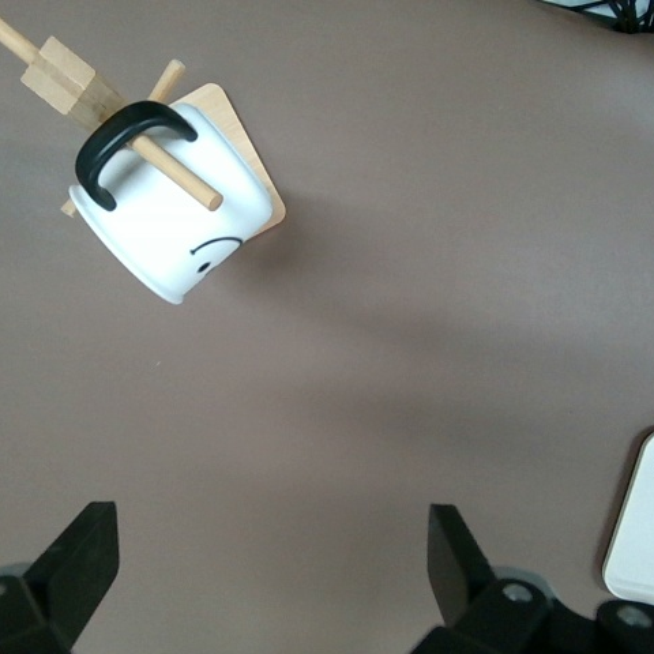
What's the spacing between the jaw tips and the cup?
About 0.182 meters
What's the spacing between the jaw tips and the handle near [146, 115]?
About 0.203 meters
